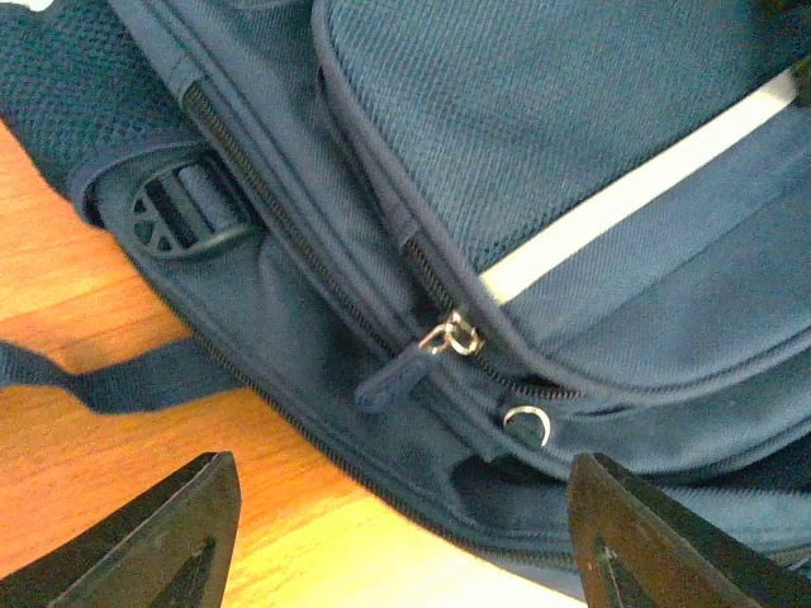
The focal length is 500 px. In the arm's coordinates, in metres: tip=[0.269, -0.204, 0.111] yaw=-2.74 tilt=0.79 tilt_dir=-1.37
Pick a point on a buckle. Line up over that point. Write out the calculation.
Buckle: at (178, 215)
Spot straight below the gripper: (364, 484)
Gap right in the picture ≈ -0.066 m
Gap up in the picture ≈ 0.087 m
Picture right, in the arm's axes = (cos(yaw), sin(yaw)) = (cos(-2.74), sin(-2.74)) = (-0.920, -0.391)
Picture up, in the arm's axes = (-sin(yaw), cos(yaw)) = (0.391, -0.920)
Move = gap right × picture right + gap up × picture up = -0.066 × (-0.920, -0.391) + 0.087 × (0.391, -0.920) = (0.095, -0.054) m
Goal = tip + move = (0.269, -0.204) + (0.095, -0.054) = (0.364, -0.258) m
Distance to move = √(0.095² + (-0.054)²) = 0.109 m
Lined up already (within 0.02 m)? 0.109 ≥ 0.02, so no
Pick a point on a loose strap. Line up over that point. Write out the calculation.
Loose strap: at (114, 380)
Spot straight below the gripper: (364, 484)
Gap right in the picture ≈ -0.088 m
Gap up in the picture ≈ 0.035 m
Picture right, in the arm's axes = (cos(yaw), sin(yaw)) = (cos(-2.74), sin(-2.74)) = (-0.920, -0.391)
Picture up, in the arm's axes = (-sin(yaw), cos(yaw)) = (0.391, -0.920)
Move = gap right × picture right + gap up × picture up = -0.088 × (-0.920, -0.391) + 0.035 × (0.391, -0.920) = (0.095, 0.002) m
Goal = tip + move = (0.269, -0.204) + (0.095, 0.002) = (0.364, -0.202) m
Distance to move = √(0.095² + 0.002²) = 0.095 m
Lined up already (within 0.02 m)? 0.095 ≥ 0.02, so no
